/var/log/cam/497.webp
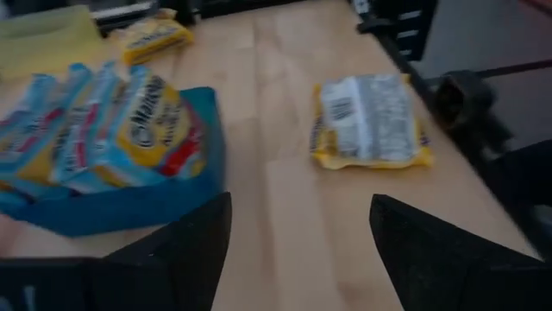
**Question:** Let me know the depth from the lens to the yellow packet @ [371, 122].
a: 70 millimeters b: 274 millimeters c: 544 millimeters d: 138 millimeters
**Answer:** b: 274 millimeters

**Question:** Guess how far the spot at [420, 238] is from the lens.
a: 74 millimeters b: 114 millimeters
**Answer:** a: 74 millimeters

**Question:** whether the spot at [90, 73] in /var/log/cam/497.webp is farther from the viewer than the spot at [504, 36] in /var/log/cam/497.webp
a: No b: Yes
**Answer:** a: No

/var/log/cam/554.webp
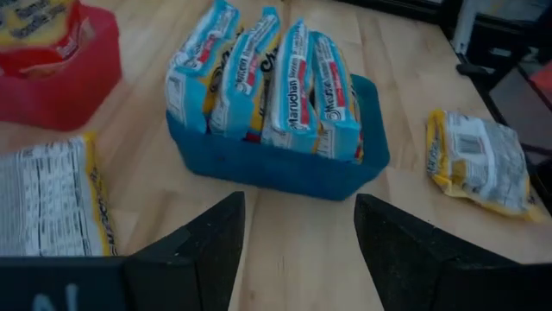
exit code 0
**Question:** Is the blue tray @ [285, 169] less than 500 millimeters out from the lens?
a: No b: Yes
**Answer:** b: Yes

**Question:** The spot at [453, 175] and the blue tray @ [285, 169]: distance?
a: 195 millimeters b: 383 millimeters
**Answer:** a: 195 millimeters

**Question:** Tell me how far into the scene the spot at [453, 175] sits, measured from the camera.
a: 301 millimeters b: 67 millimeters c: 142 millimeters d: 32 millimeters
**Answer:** a: 301 millimeters

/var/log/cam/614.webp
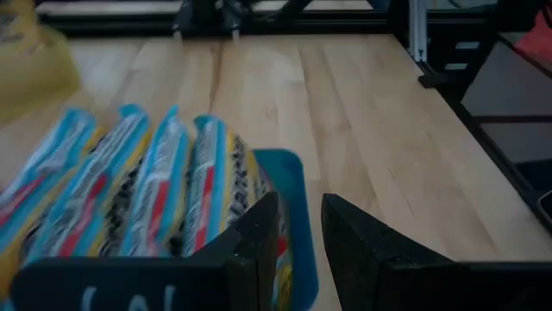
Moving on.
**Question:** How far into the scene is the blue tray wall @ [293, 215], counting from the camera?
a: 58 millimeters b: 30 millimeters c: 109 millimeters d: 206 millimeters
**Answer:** d: 206 millimeters

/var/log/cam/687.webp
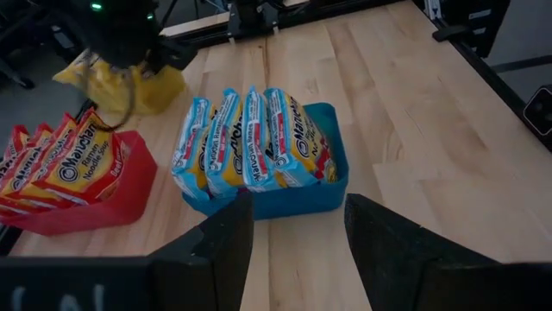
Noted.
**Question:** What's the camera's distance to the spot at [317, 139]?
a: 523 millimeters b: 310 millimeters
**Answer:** b: 310 millimeters

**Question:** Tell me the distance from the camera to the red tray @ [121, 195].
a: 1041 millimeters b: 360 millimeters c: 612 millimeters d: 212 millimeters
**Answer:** b: 360 millimeters

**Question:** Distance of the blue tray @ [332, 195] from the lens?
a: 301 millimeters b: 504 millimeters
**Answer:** a: 301 millimeters

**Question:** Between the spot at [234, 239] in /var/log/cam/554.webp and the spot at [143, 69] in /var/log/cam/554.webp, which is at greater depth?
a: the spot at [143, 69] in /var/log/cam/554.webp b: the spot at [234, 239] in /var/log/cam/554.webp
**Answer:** a: the spot at [143, 69] in /var/log/cam/554.webp

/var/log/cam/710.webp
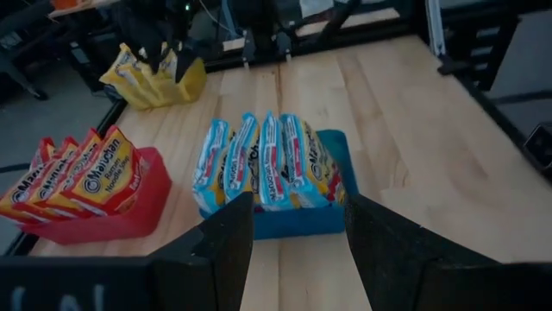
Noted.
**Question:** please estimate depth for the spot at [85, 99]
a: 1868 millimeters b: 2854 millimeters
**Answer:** b: 2854 millimeters

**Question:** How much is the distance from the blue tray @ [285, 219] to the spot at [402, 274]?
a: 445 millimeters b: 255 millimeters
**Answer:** b: 255 millimeters

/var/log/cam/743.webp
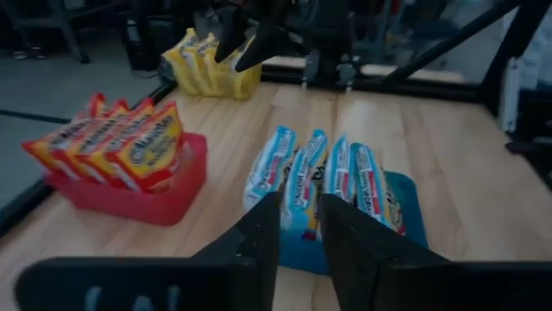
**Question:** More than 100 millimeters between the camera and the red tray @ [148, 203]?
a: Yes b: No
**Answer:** a: Yes

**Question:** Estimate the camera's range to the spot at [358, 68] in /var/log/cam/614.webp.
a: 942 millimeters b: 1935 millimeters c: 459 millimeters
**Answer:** c: 459 millimeters

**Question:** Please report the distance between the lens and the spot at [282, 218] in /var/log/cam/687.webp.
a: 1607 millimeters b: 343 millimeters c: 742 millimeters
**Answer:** b: 343 millimeters

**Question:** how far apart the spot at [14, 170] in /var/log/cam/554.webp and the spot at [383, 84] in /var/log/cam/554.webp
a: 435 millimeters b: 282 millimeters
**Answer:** a: 435 millimeters

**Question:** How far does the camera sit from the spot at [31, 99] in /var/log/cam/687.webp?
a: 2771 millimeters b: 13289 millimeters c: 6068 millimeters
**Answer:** a: 2771 millimeters

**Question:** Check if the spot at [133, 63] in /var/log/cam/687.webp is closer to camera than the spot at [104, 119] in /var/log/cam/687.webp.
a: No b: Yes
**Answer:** b: Yes

